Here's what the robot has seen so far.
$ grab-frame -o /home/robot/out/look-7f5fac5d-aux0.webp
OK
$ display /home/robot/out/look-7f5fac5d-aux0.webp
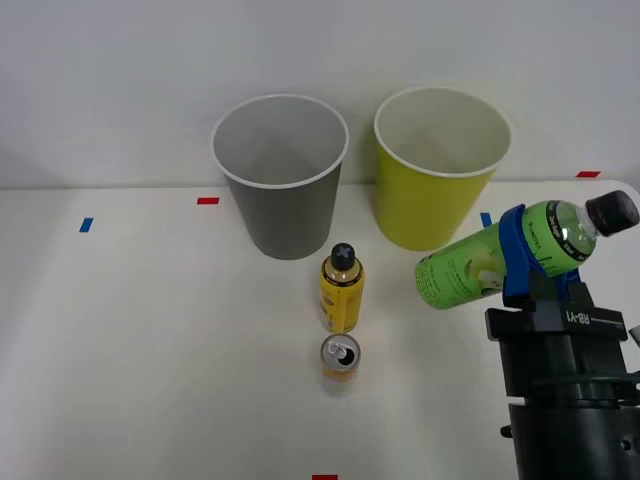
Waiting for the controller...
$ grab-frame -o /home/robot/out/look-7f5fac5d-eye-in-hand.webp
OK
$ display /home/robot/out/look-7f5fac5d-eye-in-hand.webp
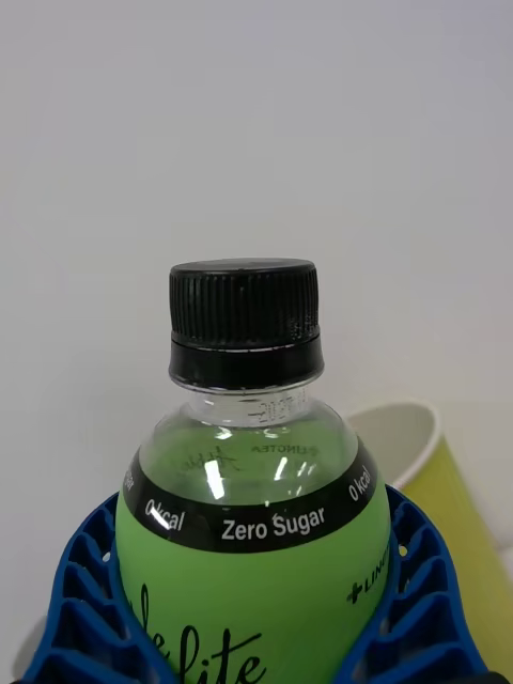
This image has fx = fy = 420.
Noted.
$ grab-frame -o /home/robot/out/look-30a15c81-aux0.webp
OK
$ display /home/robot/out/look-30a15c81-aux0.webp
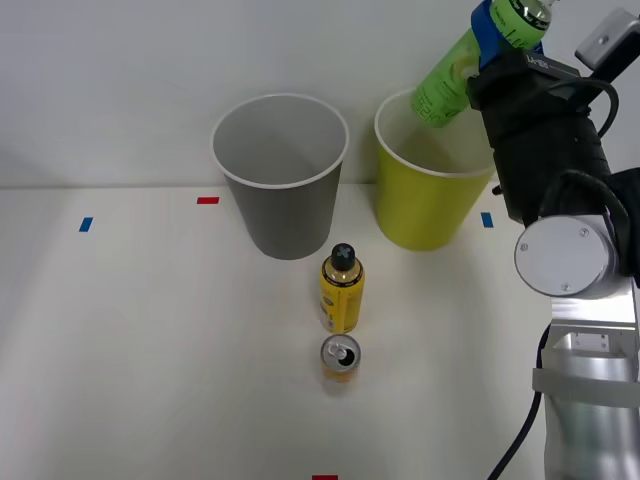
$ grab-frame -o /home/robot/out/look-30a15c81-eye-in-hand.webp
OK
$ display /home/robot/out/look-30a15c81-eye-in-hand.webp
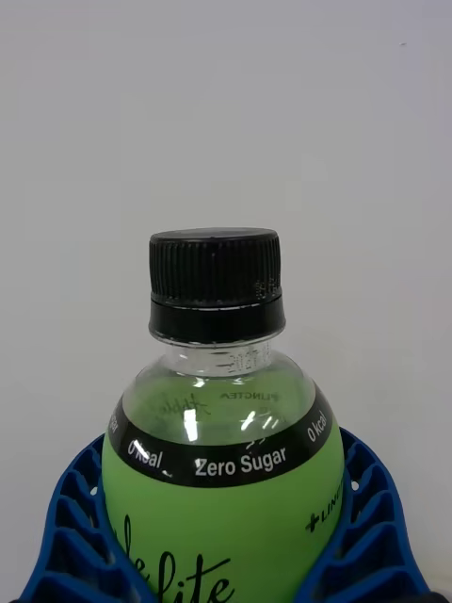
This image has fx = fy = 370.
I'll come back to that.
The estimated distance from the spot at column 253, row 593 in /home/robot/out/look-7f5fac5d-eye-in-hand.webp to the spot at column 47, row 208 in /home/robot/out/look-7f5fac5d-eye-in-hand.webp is 50 cm.
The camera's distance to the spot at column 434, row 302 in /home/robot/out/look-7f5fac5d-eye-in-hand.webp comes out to 45 cm.
